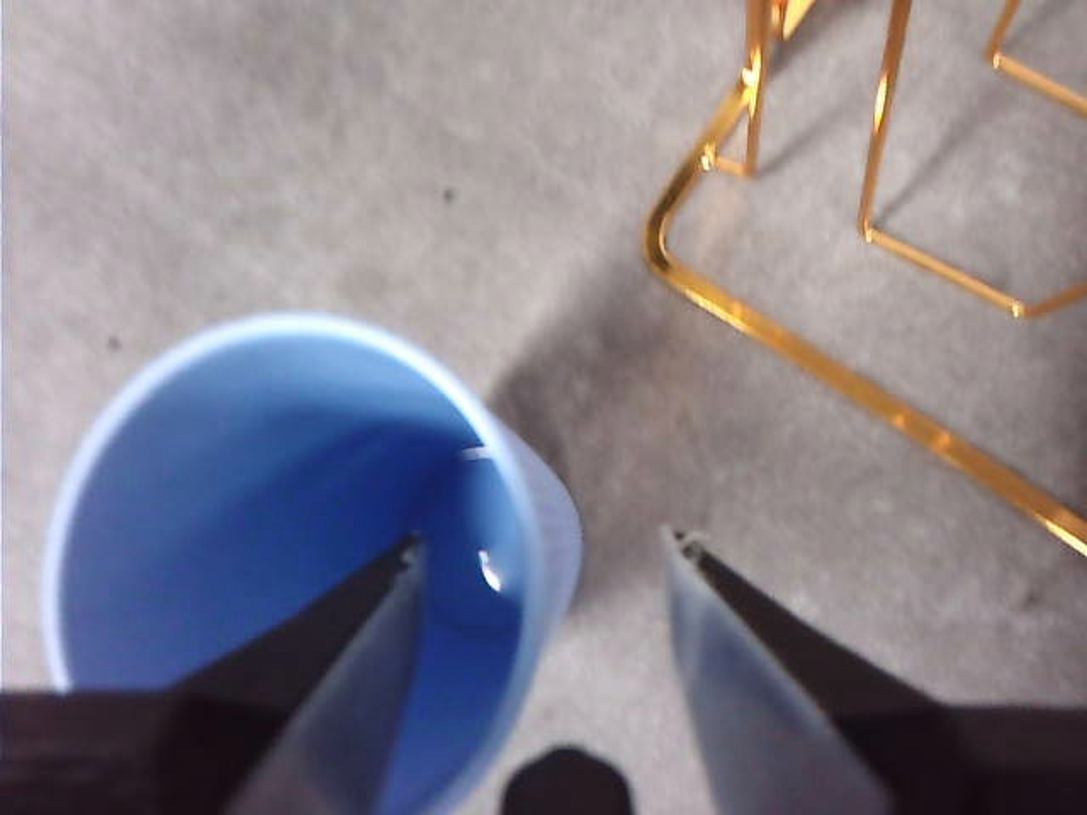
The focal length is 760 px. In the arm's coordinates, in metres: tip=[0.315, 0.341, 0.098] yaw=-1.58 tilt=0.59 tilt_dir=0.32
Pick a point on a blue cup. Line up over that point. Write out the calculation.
Blue cup: at (277, 449)
Spot straight below the gripper: (556, 552)
Offset right in the image ≈ -0.060 m
Offset up in the image ≈ 0.020 m
Image right, in the arm's axes = (cos(yaw), sin(yaw)) = (cos(-1.58), sin(-1.58)) = (-0.009, -1.000)
Image up, in the arm's axes = (-sin(yaw), cos(yaw)) = (1.000, -0.009)
Move = offset right × image right + offset up × image up = -0.060 × (-0.009, -1.000) + 0.020 × (1.000, -0.009) = (0.021, 0.060) m
Goal = tip + move = (0.315, 0.341) + (0.021, 0.060) = (0.336, 0.401) m
Length of the move = √(0.021² + 0.060²) = 0.064 m
Lined up before moving (within 0.02 m)? 0.064 ≥ 0.02, so no
